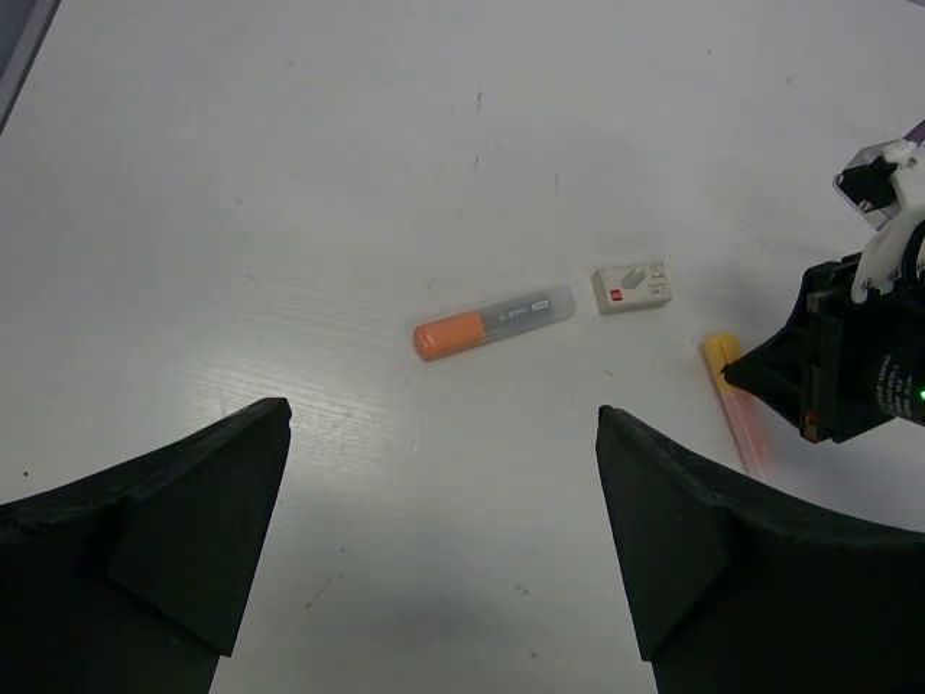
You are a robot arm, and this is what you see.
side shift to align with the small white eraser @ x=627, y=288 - 4.9 in to the right.
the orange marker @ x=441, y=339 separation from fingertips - 8.8 in.
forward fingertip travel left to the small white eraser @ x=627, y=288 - 8.5 in.
